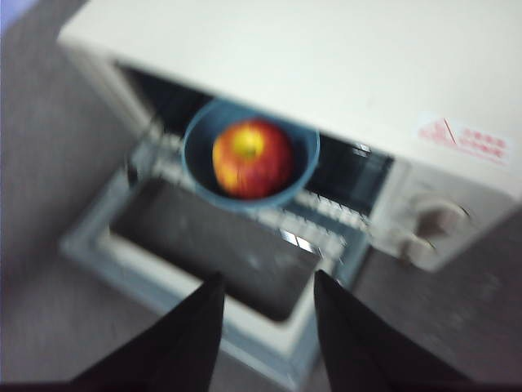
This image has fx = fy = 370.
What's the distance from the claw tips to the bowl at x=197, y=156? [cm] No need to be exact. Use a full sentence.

Measured from the fingertips, the bowl at x=197, y=156 is 23 centimetres away.

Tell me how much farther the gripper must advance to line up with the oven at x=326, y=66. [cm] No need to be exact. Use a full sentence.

Along where the gripper points, the separation between its tips and the oven at x=326, y=66 is 16 centimetres.

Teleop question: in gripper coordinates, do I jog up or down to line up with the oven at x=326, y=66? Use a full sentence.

To aim directly at the oven at x=326, y=66, the end effector must shift, in its own frame, up.

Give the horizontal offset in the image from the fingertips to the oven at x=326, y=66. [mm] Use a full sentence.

Compared with the fingertips, the oven at x=326, y=66 sits off to the side by 40 millimetres right.

